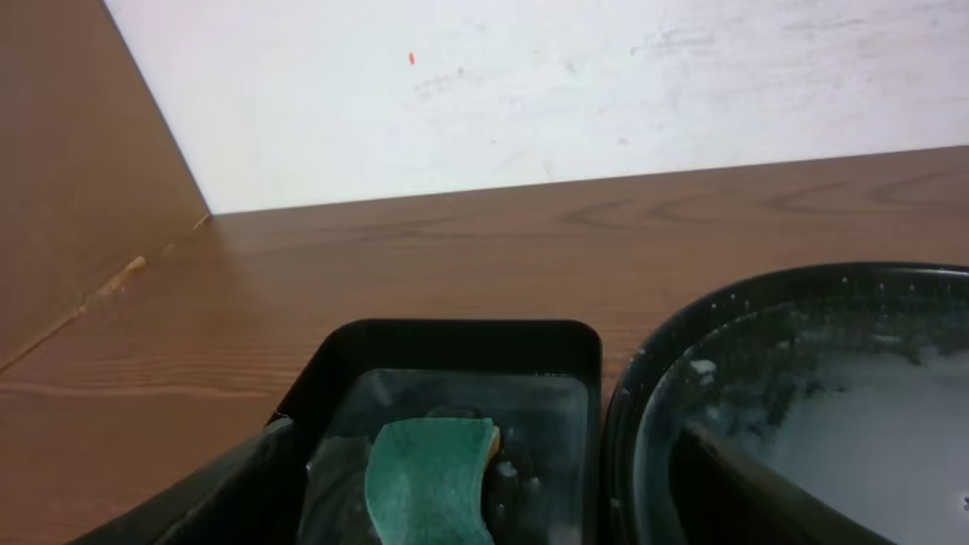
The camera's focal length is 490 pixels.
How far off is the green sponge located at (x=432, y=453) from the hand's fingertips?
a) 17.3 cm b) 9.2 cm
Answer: a
